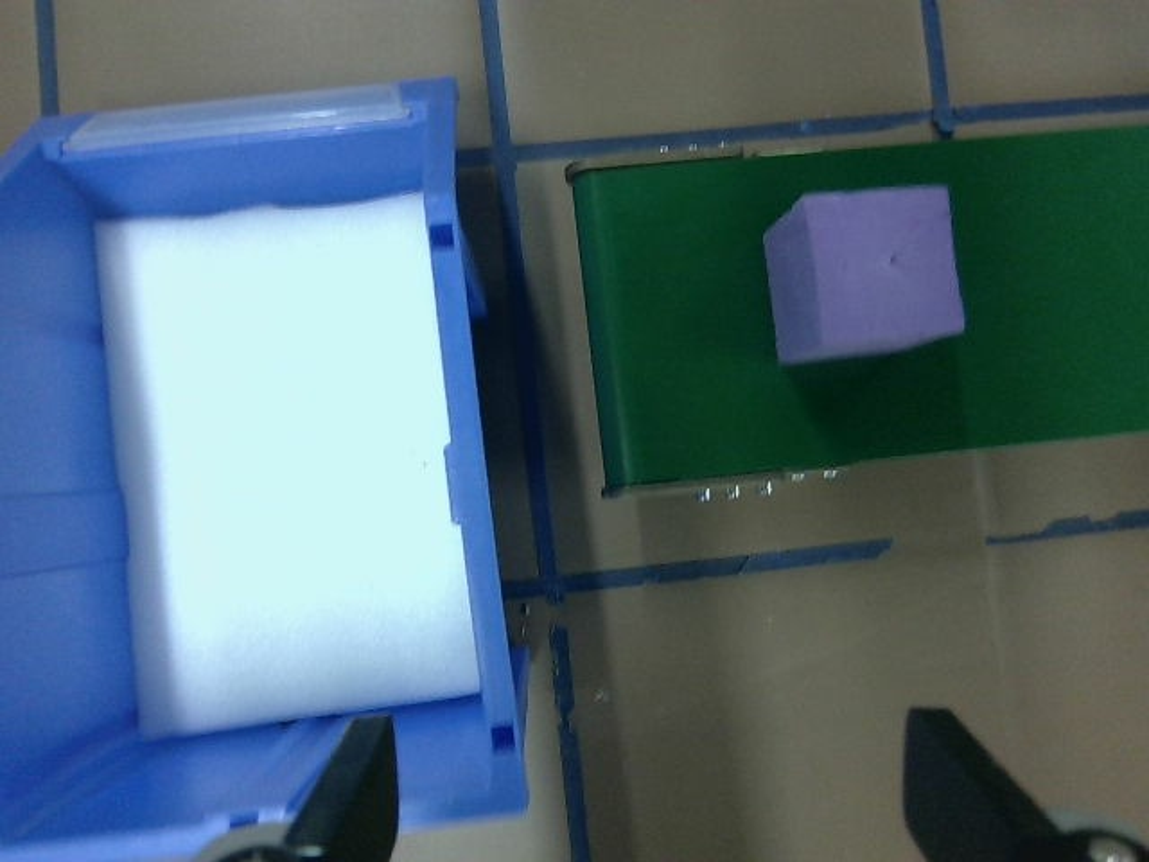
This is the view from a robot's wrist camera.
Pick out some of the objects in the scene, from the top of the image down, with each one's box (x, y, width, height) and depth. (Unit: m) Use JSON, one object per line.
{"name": "blue plastic bin", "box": [0, 81, 526, 781], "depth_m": 0.345}
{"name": "purple cube", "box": [765, 187, 199, 178], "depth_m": 0.341}
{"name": "white foam sheet", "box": [97, 194, 382, 542], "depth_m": 0.408}

